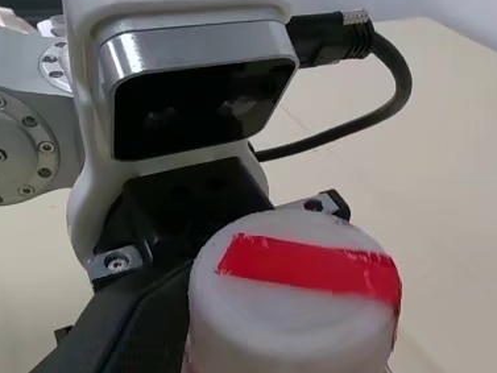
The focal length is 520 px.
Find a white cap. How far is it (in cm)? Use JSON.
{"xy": [286, 356], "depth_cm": 8.9}
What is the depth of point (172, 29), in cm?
10.8
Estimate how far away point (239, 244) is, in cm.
10.2
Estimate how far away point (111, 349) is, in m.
0.066
